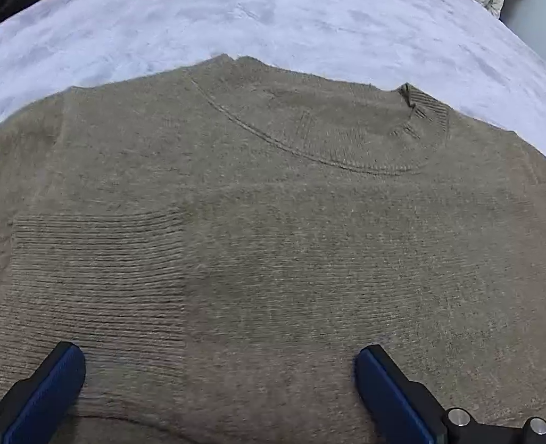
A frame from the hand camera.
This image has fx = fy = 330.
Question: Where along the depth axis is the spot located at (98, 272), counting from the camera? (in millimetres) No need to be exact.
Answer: I'd estimate 108 millimeters.

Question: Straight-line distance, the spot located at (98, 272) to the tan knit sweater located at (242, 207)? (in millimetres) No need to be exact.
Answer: roughly 64 millimeters

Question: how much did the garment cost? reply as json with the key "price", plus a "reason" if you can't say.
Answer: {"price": null, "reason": "can't tell the price from the photo"}

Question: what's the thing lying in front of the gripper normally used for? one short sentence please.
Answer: it's worn on the upper body as clothing.

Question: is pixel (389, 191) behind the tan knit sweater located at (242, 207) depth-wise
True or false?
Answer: true

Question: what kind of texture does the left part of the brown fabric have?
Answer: fine horizontal ribbing

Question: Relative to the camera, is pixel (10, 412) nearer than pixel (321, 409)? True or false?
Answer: true

